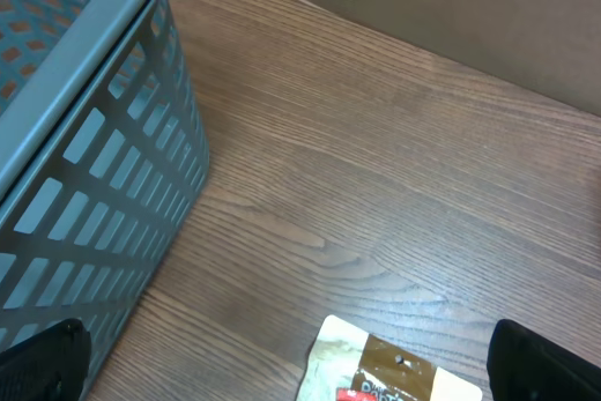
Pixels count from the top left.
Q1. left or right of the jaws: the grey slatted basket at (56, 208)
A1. left

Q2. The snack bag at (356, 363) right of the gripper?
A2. Yes.

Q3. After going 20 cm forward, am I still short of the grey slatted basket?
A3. No.

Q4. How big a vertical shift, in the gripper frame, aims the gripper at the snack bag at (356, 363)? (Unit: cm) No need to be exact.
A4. down: 21

